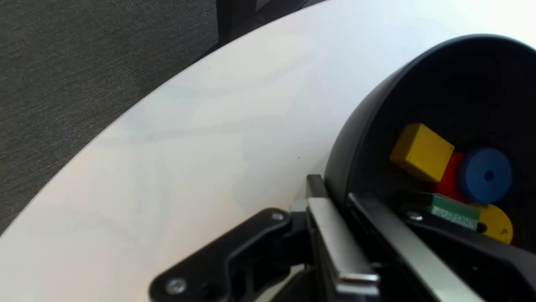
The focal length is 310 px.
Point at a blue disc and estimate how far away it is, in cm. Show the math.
Pixel: (484, 169)
Opposite edges: (485, 148), (485, 203)
Size in the image = 203 - 148 = 55 px
Real size ≈ 3.4 cm
Distance = focal length × real size / size in the image = 310 × 3.4 / 55 = 19.2 cm
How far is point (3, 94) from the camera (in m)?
0.887
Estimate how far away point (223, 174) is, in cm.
21.6
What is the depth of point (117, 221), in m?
0.204
